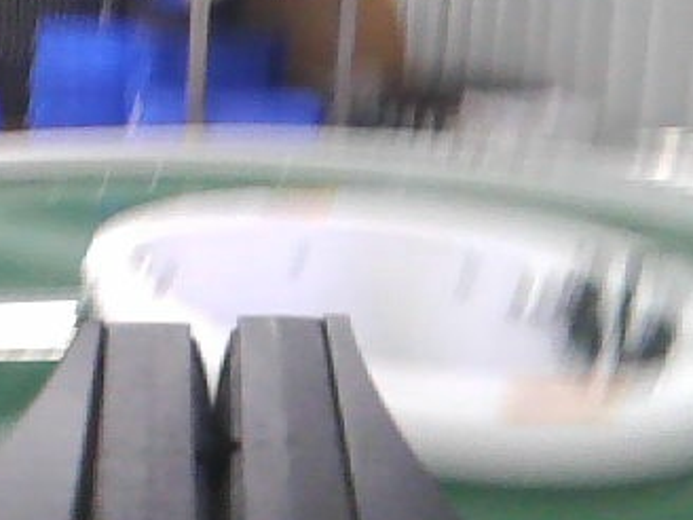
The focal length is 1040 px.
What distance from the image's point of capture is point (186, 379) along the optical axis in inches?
4.42

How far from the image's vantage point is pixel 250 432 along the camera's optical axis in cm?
10.6

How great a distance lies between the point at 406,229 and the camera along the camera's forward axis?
1259mm

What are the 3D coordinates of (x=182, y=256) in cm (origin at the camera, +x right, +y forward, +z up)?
(-17.9, 114.5, 0.2)

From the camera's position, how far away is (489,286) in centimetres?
122.3

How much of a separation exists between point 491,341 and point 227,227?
32.2 cm

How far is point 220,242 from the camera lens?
119.2cm

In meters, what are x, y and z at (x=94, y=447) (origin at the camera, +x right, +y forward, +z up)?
(-0.024, 0.101, -0.018)

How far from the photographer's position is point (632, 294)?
106.3cm

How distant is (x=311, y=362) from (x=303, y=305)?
114.7 centimetres

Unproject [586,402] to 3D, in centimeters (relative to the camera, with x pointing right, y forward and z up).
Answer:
(14.8, 69.9, -8.7)

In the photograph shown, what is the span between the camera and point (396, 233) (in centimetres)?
126.2

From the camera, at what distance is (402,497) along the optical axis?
101mm

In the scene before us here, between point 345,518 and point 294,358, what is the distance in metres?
0.025

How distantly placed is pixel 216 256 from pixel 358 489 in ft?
3.599

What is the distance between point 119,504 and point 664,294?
96.5 centimetres

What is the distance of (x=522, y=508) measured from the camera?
64.1 cm

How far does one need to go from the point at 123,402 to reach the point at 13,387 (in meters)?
0.669
